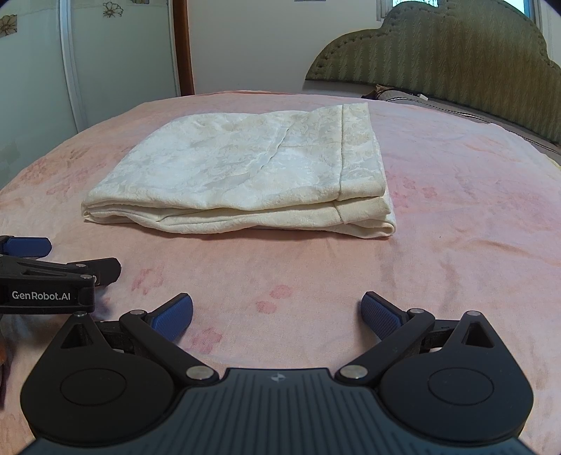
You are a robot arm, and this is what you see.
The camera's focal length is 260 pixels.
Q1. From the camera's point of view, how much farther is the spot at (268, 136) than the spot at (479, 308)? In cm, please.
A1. 14.6 centimeters

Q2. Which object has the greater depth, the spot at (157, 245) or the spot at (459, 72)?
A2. The spot at (459, 72)

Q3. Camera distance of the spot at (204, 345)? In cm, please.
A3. 12.4 centimeters

